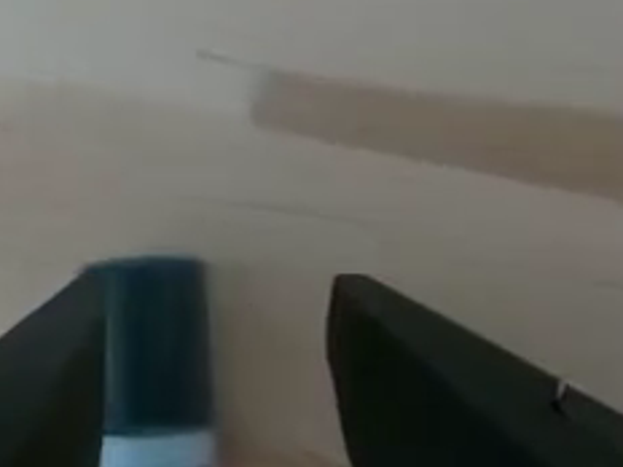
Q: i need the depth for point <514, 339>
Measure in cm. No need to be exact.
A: 12
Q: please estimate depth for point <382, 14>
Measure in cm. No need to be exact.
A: 13
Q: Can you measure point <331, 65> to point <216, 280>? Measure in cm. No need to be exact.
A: 4
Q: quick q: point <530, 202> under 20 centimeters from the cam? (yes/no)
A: yes
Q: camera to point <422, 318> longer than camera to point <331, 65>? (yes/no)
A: no
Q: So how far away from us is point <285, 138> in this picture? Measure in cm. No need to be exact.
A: 13
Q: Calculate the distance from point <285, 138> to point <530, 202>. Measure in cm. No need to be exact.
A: 4
